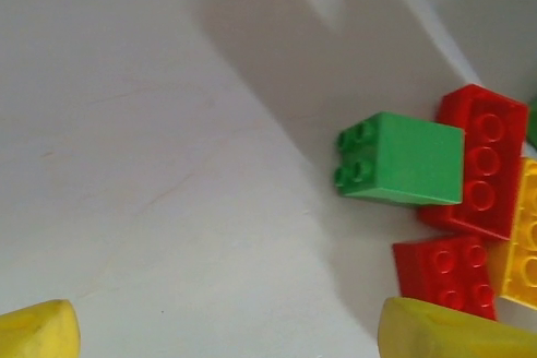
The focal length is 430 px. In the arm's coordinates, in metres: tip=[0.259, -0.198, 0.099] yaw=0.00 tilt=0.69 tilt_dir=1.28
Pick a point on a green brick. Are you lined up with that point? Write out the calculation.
Green brick: pixel (395, 157)
Where the gripper would land, going straight down: (180, 290)
Gap right in the picture ~ 0.080 m
Gap up in the picture ~ 0.051 m
Picture right, in the arm's axes = (cos(yaw), sin(yaw)) = (cos(0.00), sin(0.00)) = (1.000, 0.000)
Picture up, in the arm's axes = (-sin(yaw), cos(yaw)) = (0.000, 1.000)
Move = gap right * picture right + gap up * picture up = 0.080 * (1.000, 0.000) + 0.051 * (0.000, 1.000) = (0.080, 0.051) m
Target = tip + move = (0.259, -0.198) + (0.080, 0.051) = (0.339, -0.147) m
Length of the move = sqrt(0.080**2 + 0.051**2) = 0.095 m
Lined up (within 0.02 m)? 0.095 >= 0.02, so no
